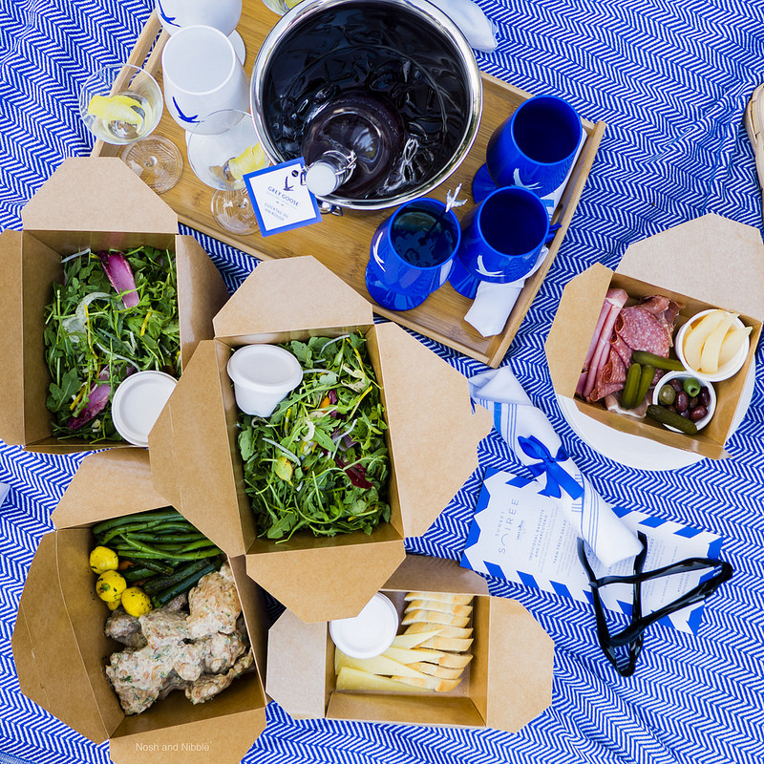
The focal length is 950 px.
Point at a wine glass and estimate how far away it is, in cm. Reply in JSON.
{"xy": [131, 122], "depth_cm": 87.0}
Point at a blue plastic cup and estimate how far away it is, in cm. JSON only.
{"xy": [413, 254], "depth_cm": 85.2}
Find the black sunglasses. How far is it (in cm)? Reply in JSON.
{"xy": [637, 617], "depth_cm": 95.8}
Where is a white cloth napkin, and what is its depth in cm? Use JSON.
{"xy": [506, 294], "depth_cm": 89.6}
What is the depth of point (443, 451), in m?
0.829
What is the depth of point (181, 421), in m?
0.805
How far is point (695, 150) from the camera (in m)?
0.987
